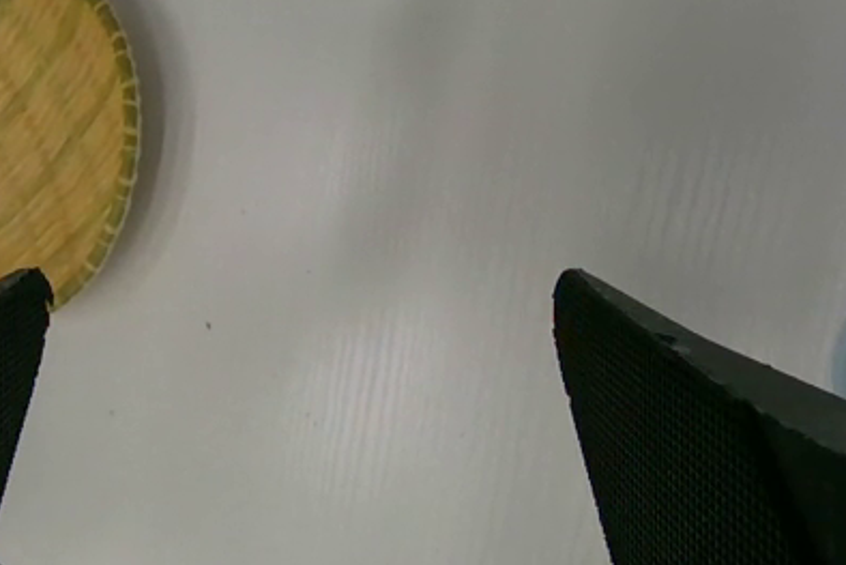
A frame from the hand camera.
Q1. Lateral shift needed to align the end effector with the woven plate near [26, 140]? No need to be exact.
A1. 6 inches to the left, approximately.

Q2. How much reach is still needed along the approach axis to get level with the woven plate? No need to be exact.
A2. 8 inches in the pointing direction.

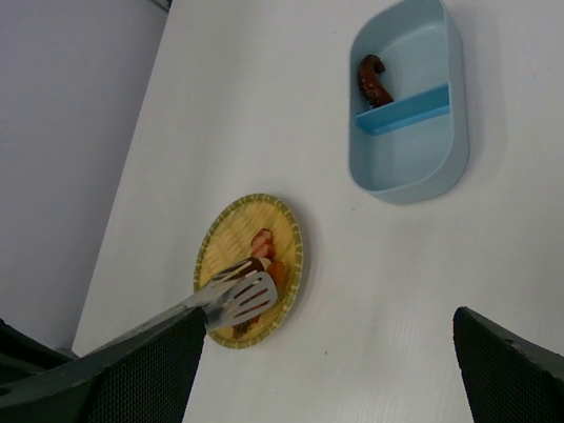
Q3. Lateral shift needed to align the end effector with the round woven plate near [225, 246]? No need to be exact.
A3. 5 inches to the left, approximately.

Q4. How much reach is still needed along the approach axis to get level with the food near [373, 89]? No need to be exact.
A4. 12 inches in the pointing direction.

